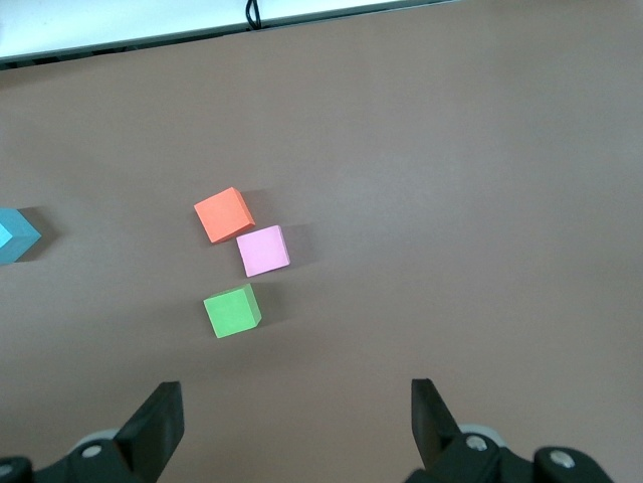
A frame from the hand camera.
- Find the left/right offset of the green block located at x=233, y=309 relative to the tips of the gripper. (in millimeters)
- Left 115 mm
- Report the horizontal and vertical correction that brings the gripper in line with the pink block located at x=262, y=247. (in millimeters)
- Left 73 mm and up 8 mm
- Would you say the end effector should go up or down, in its camera view, to point directly at the orange cube located at x=224, y=213?
- Up
- What is the distance between the camera and the pink block located at x=262, y=247, in millimeters?
- Approx. 559 mm
- The orange cube located at x=224, y=213 sideways from the fingers: how far, in millimeters?
- Left 128 mm
- For this image, determine the depth of the orange cube located at x=224, y=213. (in millimeters)
- Approx. 556 mm
- Would the hand remain short of the green block located at x=233, y=309 following a 900 mm forward move along its axis?
- No
